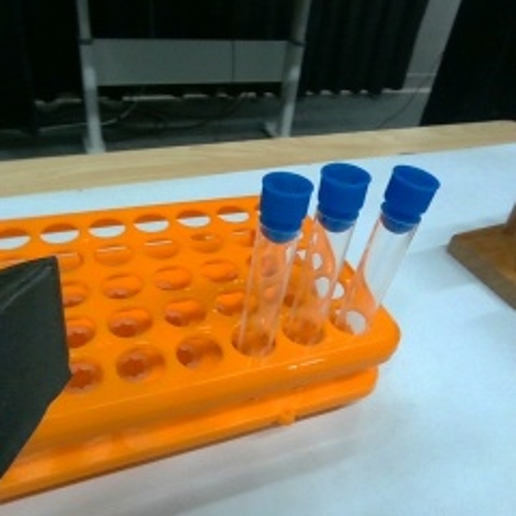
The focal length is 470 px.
In this photo, with respect to the orange plastic rack at (168,392), does the test tube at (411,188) appear left or right? Answer in JSON.
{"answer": "right"}
From the camera's view, to reach the blue screw cap at (284,188), which way must the orange plastic rack at (168,392) travel horizontally? Answer in JSON.
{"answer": "right"}
Direction in the image for moving the orange plastic rack at (168,392) to the test tube? Answer up or down. Answer in JSON.
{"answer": "up"}
With fingers that open to 0.026 metres, is the test tube too wide for the gripper to close around it? Answer in JSON.
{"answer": false}
Would a finger opening of 0.03 metres be wide enough for the blue screw cap at (284,188)? Answer in JSON.
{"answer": true}
